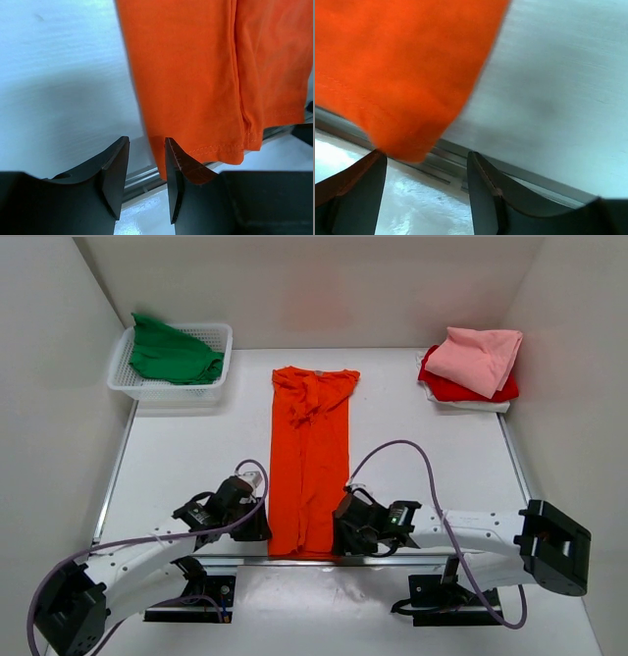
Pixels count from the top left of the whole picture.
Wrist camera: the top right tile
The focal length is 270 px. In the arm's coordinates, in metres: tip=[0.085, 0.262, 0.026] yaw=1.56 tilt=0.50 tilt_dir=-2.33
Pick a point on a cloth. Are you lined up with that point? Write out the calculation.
Cloth: pixel (390, 44)
Spot straight below the gripper: (431, 150)
Error right in the image ≈ -0.024 m
Error up in the image ≈ 0.059 m
Image right, in the arm's axes = (cos(yaw), sin(yaw)) = (cos(1.56), sin(1.56)) = (0.011, 1.000)
Image up, in the arm's axes = (-sin(yaw), cos(yaw)) = (-1.000, 0.011)
Move = error right · image right + error up · image up = -0.024 · (0.011, 1.000) + 0.059 · (-1.000, 0.011) = (-0.059, -0.023) m
New position = tip + move = (0.085, 0.262) + (-0.059, -0.023) = (0.026, 0.239) m
Length of the move = √((-0.059)² + (-0.023)²) = 0.063 m
Lined up (within 0.02 m)? 0.063 ≥ 0.02, so no
